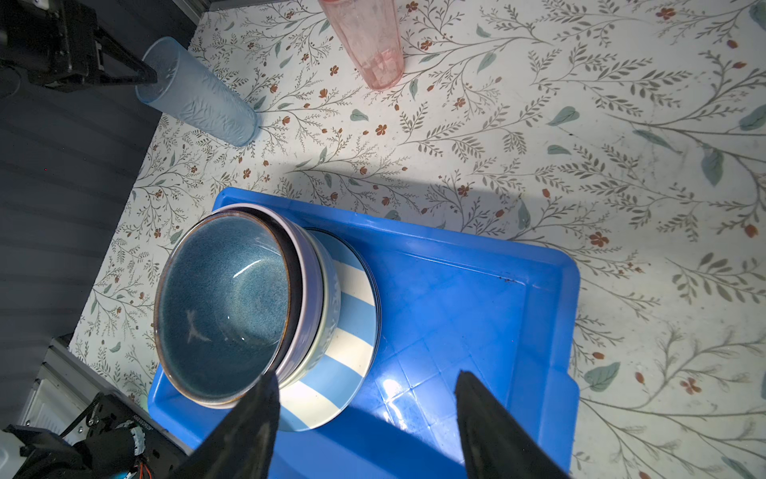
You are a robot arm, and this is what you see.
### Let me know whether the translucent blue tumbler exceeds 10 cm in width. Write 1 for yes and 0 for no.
0

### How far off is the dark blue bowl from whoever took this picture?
27.8 cm.

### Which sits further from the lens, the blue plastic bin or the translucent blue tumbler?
The translucent blue tumbler.

